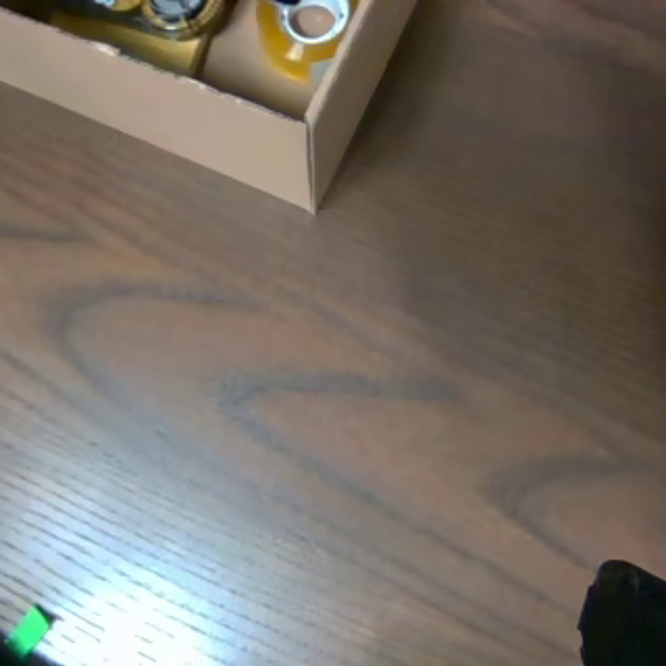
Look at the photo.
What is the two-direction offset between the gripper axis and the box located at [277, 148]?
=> 1.0 centimetres to the right; 4.0 centimetres up
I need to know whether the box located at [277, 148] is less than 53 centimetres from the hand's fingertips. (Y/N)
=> Y
